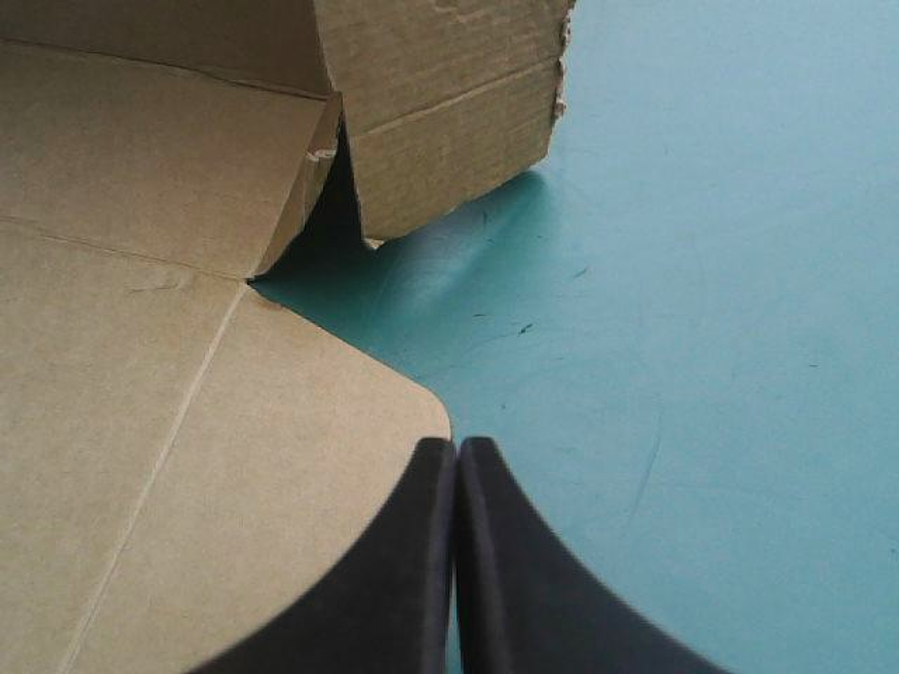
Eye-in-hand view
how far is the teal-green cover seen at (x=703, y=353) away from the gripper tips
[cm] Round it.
16cm
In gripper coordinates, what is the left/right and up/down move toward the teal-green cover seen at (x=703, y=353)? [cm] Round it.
right: 9cm, then down: 3cm
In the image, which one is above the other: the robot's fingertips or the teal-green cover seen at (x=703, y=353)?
the teal-green cover seen at (x=703, y=353)
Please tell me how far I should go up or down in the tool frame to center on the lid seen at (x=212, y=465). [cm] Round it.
down: 7cm
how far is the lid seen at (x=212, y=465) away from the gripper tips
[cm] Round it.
15cm
